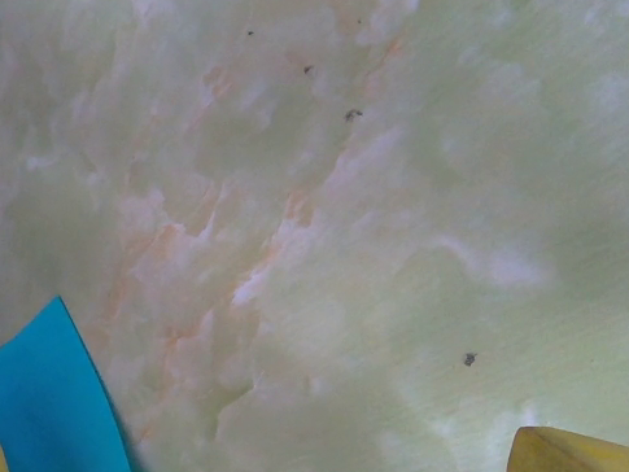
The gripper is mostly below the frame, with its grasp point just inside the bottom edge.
* **forward reach from the jaw tips to the sheet seen at (23, 428):** 108 mm.
* **sideways alignment to the sheet seen at (23, 428):** Left 105 mm.
